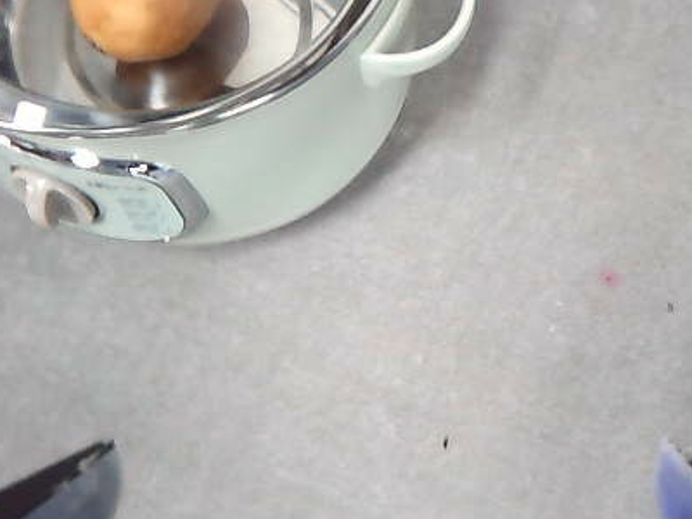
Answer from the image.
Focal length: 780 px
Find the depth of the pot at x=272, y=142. 35.7cm
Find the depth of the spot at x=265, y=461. 41.4cm
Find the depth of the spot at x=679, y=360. 42.1cm
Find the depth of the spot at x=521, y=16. 50.4cm
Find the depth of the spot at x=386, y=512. 40.1cm
